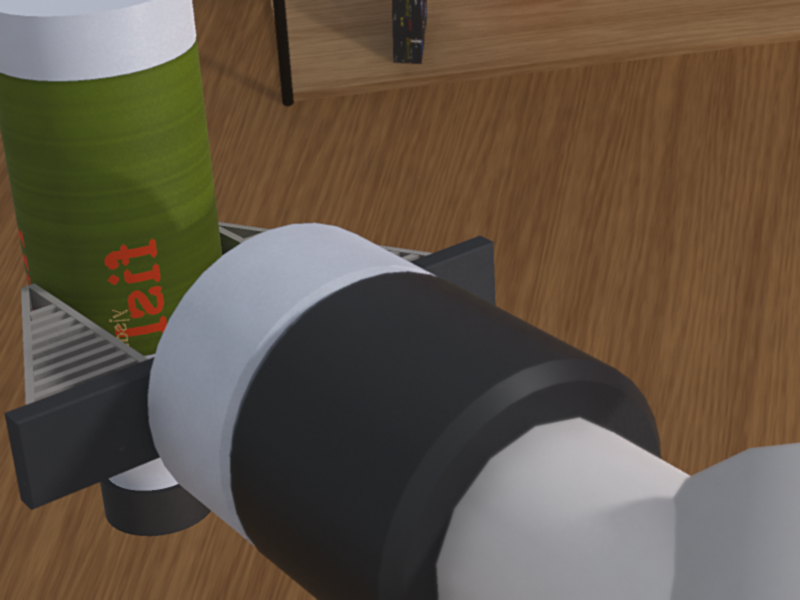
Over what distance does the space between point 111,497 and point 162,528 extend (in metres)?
0.02

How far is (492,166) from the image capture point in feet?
6.67

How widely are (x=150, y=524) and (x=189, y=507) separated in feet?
0.04

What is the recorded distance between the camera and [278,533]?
1.044 feet

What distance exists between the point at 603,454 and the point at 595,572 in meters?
0.03

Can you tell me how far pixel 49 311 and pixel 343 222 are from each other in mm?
1583

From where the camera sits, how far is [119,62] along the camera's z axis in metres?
0.38

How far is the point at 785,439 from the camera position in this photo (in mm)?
1766

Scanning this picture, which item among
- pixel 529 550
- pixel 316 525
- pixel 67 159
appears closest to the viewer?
pixel 529 550

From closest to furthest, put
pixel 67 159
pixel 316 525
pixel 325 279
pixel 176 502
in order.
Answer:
pixel 316 525 < pixel 325 279 < pixel 67 159 < pixel 176 502

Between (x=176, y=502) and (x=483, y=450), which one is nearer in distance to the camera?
(x=483, y=450)

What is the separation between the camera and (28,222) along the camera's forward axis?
1.321ft

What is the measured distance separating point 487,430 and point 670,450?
4.919ft

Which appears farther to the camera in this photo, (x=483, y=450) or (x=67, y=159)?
(x=67, y=159)

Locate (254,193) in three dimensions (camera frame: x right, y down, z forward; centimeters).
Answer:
(-17.4, -12.7, 201.0)

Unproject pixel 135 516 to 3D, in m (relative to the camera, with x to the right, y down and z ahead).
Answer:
(-0.069, 0.057, 0.443)

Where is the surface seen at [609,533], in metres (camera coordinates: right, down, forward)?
(0.034, 0.038, 0.271)

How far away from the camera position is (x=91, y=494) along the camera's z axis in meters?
1.74

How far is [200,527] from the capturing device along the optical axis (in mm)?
1708

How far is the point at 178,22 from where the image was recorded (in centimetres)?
38.8

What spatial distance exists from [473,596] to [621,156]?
1.79 metres

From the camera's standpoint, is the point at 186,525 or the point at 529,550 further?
the point at 186,525

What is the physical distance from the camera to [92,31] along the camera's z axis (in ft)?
1.23
